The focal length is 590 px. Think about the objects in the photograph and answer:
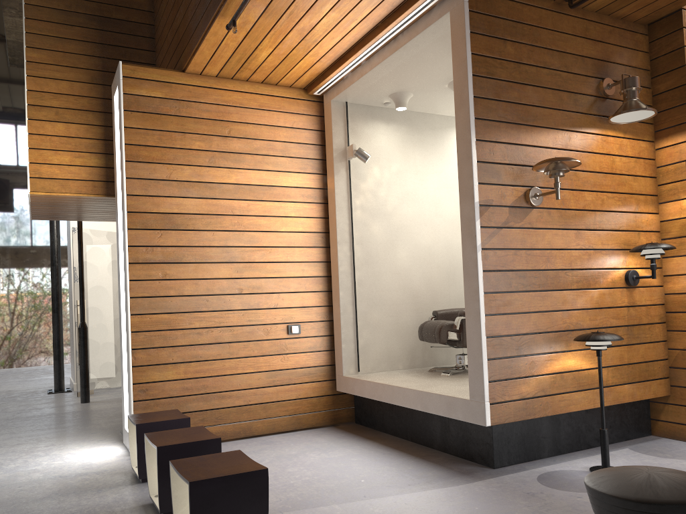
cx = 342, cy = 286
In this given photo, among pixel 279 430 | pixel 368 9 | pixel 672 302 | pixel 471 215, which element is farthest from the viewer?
pixel 279 430

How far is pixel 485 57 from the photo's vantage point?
3687 millimetres

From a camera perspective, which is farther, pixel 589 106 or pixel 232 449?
pixel 232 449

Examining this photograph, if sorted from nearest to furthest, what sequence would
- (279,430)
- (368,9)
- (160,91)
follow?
(368,9), (160,91), (279,430)

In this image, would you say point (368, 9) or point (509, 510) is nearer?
point (509, 510)

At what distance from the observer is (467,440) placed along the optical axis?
4011 mm

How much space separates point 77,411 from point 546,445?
209 inches

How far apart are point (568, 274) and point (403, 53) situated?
199 cm

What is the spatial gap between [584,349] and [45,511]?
11.4 feet

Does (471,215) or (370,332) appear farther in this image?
(370,332)

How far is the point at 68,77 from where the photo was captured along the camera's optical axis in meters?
5.57

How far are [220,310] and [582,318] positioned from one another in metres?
2.80

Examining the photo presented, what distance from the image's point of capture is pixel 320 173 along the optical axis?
541 centimetres

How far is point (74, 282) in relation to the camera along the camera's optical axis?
26.4 feet

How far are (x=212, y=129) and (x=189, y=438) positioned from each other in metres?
2.74

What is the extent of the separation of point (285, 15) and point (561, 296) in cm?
263

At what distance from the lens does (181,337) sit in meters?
4.77

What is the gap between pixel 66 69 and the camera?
5570 millimetres

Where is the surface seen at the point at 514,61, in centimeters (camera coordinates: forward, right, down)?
(381, 110, -145)

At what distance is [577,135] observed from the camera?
4023mm

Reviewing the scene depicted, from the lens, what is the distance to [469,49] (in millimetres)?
3631

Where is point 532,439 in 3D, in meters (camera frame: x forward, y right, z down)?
(3.94, 1.26, 1.01)

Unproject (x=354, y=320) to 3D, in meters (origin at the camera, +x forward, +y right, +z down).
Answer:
(5.29, 0.10, 0.30)
